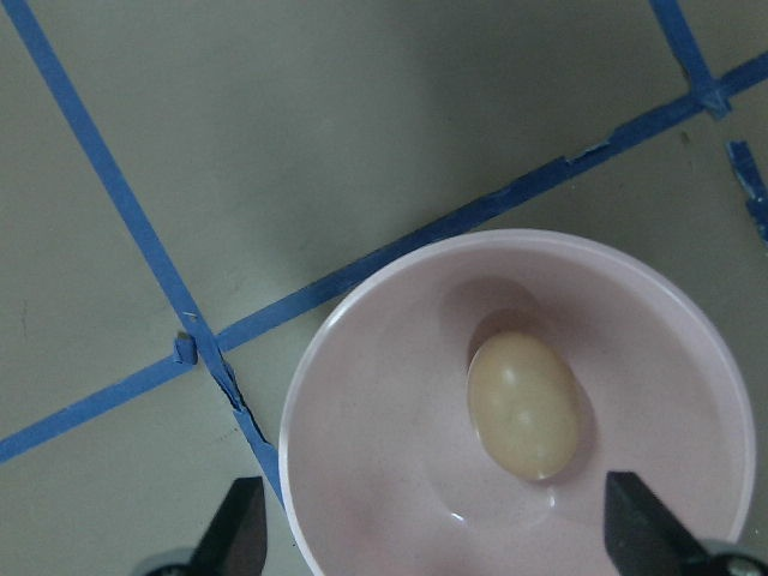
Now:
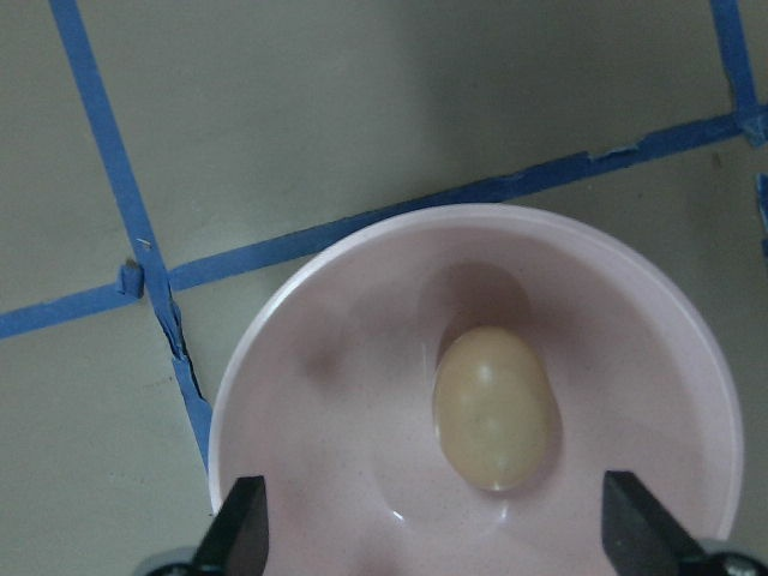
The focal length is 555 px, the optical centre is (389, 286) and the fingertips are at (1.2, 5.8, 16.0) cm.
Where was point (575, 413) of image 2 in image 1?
[601, 394]
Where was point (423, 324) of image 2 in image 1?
[447, 340]
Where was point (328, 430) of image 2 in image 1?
[382, 451]
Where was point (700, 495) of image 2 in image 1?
[722, 451]
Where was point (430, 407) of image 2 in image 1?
[468, 414]
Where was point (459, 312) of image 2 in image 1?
[478, 322]
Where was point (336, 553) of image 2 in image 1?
[410, 560]
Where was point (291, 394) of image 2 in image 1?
[343, 425]
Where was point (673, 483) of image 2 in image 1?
[699, 444]
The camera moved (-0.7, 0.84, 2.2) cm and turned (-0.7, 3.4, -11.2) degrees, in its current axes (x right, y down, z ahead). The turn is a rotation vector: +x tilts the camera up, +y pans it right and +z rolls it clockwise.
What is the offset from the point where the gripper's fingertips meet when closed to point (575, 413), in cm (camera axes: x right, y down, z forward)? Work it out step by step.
Same point in image 1: (601, 394)
Lens distortion: small
With the camera's turn undone = (601, 394) rotated by (0.7, -3.4, 11.2) degrees = (540, 420)
Parallax in x = 540 - 575 = -35 px
Pixels from centre = 540 - 389 = 151 px
Depth = (focal length * move right - pixels from centre * move ahead) / parallax = (555 * (-0.7) - 151 * 2.2) / (-35) = (-388.5 - 332.2) / (-35) = -720.7 / (-35) = 20.6 cm
Right of the camera = (x - centre x) * depth / focal length = (575 - 389) * 20.6 / 555 = 6.9 cm
Down from the camera = (y - centre y) * depth / focal length = (413 - 286) * 20.6 / 555 = 4.7 cm
Offset = (right, down, depth) - fingertips = (6.9, 4.7, 20.6) - (1.2, 5.8, 16.0) = (5.7, -1.1, 4.6) cm
Would closing now pinch that exact spot? no
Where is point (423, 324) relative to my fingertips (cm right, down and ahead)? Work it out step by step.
Same point in image 1: (447, 340)
Lens distortion: small
With the camera's turn undone = (447, 340) rotated by (0.7, -3.4, 11.2) degrees = (403, 340)
Parallax in x = 403 - 423 = -20 px
Pixels from centre = 403 - 389 = 14 px
Depth = (focal length * move right - pixels from centre * move ahead) / parallax = (555 * (-0.7) - 14 * 2.2) / (-20) = (-388.5 - 30.8) / (-20) = -419.3 / (-20) = 21.0 cm
Right of the camera = (x - centre x) * depth / focal length = (423 - 389) * 21.0 / 555 = 1.3 cm
Down from the camera = (y - centre y) * depth / focal length = (324 - 286) * 21.0 / 555 = 1.4 cm
Offset = (right, down, depth) - fingertips = (1.3, 1.4, 21.0) - (1.2, 5.8, 16.0) = (0.1, -4.4, 5.0) cm
Would closing now pinch that exact spot? no
